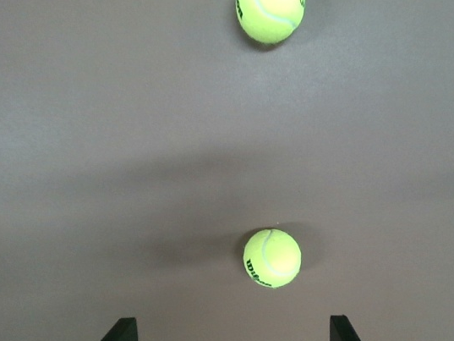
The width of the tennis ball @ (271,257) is 6.5 cm.
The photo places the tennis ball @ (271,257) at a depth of 36.2 cm.
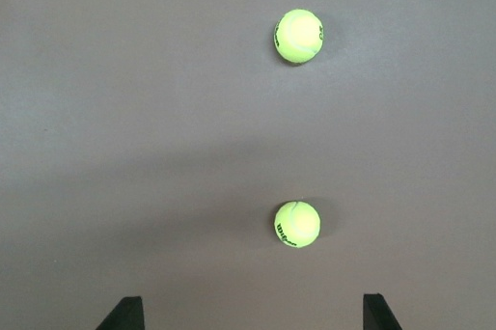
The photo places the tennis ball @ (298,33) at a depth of 48.1 cm.
